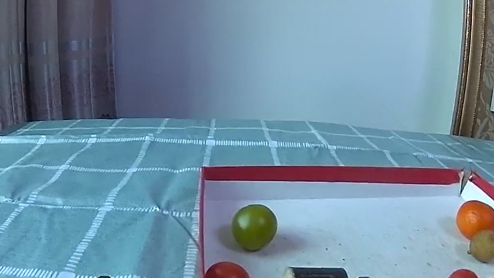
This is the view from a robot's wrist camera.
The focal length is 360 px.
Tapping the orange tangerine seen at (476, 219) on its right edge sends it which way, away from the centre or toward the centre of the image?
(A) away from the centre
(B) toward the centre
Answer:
B
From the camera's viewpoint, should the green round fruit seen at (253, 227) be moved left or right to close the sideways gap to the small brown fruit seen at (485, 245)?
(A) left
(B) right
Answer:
B
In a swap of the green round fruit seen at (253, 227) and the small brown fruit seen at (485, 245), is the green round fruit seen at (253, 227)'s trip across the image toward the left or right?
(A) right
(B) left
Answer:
A
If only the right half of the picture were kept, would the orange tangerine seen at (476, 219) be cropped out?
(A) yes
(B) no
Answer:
B
